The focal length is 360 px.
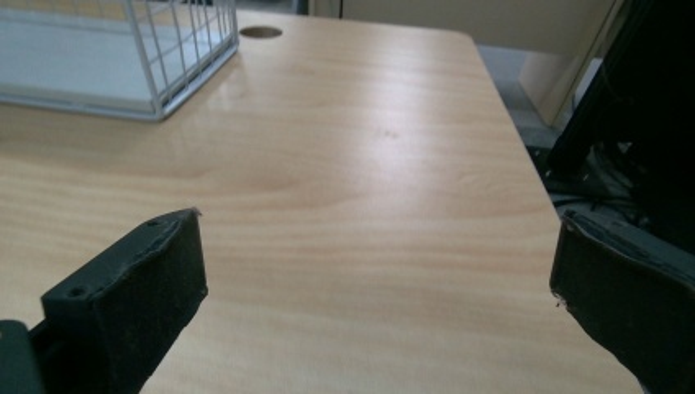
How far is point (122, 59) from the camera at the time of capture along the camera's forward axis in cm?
29.0

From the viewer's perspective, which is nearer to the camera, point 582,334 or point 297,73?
point 582,334

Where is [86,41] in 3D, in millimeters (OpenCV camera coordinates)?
(-230, -137, 312)

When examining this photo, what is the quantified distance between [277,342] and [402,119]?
188 millimetres

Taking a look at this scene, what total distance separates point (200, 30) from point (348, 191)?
262 millimetres

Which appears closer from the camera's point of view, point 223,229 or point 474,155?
point 223,229

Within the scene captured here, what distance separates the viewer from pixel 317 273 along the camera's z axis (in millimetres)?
159

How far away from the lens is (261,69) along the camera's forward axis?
32.4 centimetres

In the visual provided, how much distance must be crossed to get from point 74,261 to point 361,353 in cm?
13.2

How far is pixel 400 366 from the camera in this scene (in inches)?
5.12

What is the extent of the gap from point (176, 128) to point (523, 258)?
22.7cm

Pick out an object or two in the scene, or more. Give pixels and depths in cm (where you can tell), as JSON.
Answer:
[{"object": "rack", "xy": [164, 56]}, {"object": "tabletop", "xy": [261, 32], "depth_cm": 40.6}]

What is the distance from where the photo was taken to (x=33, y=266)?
0.505 feet

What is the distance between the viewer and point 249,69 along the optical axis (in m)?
0.323

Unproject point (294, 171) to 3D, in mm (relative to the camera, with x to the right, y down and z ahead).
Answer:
(-31, -15, 214)

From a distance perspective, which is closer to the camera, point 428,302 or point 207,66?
point 428,302

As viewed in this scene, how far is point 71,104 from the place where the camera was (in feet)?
0.820

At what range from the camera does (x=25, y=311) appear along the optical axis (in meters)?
0.131
